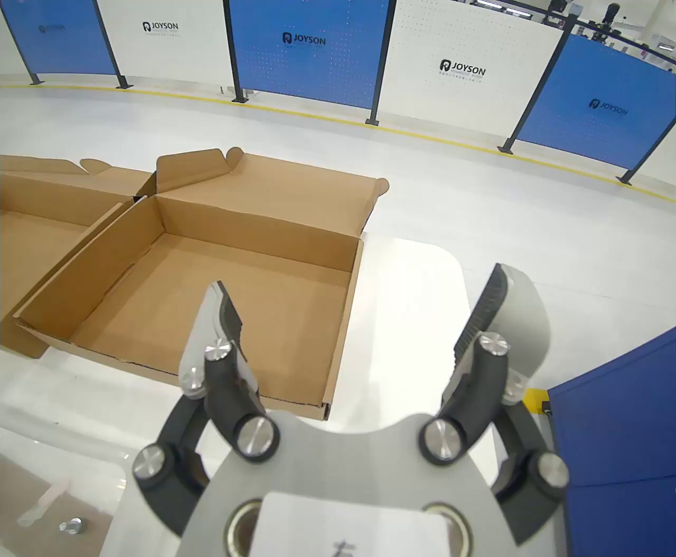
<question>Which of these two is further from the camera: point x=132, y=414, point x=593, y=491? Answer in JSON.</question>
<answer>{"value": "point x=593, y=491"}</answer>
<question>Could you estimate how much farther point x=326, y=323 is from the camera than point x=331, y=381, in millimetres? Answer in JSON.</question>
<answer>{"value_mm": 112}</answer>
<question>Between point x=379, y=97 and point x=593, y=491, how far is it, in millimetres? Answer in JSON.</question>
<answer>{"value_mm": 3079}</answer>
